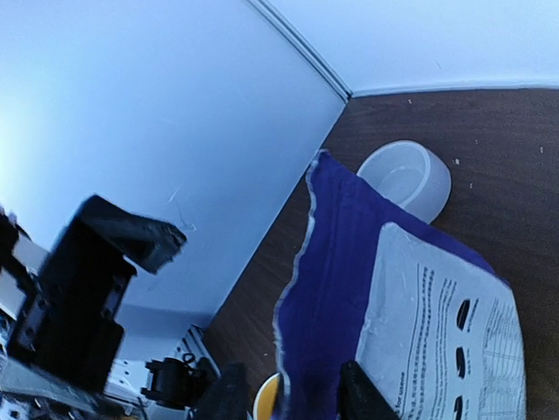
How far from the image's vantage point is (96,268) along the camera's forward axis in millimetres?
178

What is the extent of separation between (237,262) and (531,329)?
0.629 metres

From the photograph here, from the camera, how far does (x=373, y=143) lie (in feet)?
1.963

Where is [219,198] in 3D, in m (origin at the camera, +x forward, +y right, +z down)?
(0.694, -0.137, -0.027)

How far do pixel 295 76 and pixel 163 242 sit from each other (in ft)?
2.247

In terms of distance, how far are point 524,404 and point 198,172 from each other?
2.239 ft

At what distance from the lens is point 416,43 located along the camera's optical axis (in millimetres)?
503

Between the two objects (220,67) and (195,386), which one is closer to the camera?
(195,386)

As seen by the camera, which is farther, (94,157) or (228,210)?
(228,210)

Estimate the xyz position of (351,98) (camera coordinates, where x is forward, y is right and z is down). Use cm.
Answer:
(75.2, 18.6, -28.8)

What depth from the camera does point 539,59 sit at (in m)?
0.337

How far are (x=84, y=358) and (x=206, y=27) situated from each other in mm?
669

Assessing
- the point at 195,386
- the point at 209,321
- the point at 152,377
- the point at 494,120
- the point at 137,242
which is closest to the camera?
the point at 137,242

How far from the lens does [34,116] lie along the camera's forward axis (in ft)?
1.501

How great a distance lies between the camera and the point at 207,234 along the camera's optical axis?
0.696m

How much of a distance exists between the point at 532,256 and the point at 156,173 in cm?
66.1

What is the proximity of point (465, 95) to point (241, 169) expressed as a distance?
50.4cm

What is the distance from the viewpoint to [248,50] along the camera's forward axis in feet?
2.160

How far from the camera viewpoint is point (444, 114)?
493 millimetres

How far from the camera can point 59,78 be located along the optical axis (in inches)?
18.37

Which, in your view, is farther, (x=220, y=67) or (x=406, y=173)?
(x=220, y=67)

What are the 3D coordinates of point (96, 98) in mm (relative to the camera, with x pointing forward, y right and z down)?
(517, -366, -221)

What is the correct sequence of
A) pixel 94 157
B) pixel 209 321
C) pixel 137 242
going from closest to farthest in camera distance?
pixel 137 242 < pixel 94 157 < pixel 209 321
